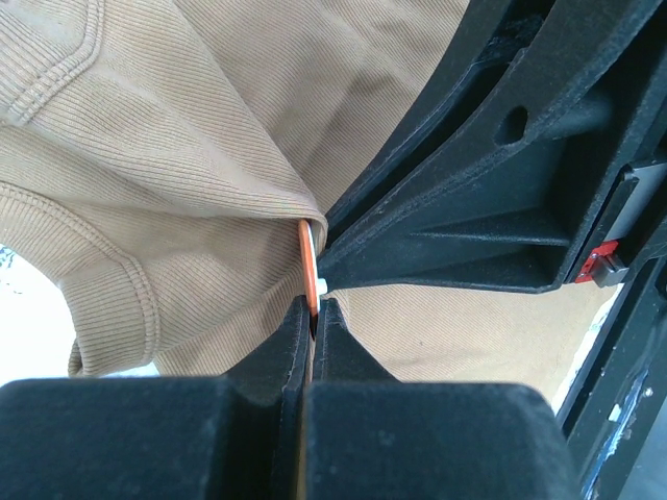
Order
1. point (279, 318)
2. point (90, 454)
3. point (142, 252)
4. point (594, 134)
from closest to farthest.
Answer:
1. point (90, 454)
2. point (594, 134)
3. point (142, 252)
4. point (279, 318)

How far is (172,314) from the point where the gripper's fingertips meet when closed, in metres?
0.05

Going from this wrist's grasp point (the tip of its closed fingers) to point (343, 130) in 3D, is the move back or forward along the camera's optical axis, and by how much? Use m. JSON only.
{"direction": "forward", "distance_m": 0.050}

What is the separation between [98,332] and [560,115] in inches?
5.31

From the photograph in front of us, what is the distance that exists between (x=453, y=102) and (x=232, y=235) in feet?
0.29

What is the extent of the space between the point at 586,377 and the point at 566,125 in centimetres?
34.6

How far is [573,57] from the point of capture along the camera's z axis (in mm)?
79

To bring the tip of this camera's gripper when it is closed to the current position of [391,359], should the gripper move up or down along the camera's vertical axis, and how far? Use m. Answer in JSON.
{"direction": "down", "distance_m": 0.043}

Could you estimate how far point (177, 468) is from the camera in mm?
30

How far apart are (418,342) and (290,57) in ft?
0.56

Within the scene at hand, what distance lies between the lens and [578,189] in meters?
0.11

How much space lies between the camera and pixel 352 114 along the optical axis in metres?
0.20

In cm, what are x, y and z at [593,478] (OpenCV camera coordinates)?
(24.3, 21.1, 38.1)

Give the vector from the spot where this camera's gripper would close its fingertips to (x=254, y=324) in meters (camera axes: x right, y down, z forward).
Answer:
(-0.032, 0.014, 0.042)

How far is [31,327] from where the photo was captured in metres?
0.16

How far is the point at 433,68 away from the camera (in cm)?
21.6

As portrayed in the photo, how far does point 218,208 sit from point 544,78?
0.10 meters

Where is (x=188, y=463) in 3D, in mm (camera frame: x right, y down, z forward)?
(-11, 16, 31)

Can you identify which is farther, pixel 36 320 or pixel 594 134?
pixel 36 320

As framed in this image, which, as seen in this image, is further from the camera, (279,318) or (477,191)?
(279,318)

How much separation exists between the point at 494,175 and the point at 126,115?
0.352 ft

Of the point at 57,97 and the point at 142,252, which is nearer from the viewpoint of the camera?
the point at 57,97

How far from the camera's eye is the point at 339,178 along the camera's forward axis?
20.3cm

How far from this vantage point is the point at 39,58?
0.349ft

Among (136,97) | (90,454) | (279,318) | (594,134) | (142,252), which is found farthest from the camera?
(279,318)

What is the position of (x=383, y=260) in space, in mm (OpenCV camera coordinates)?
(15, 2, 133)

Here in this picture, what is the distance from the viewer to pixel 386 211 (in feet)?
0.39
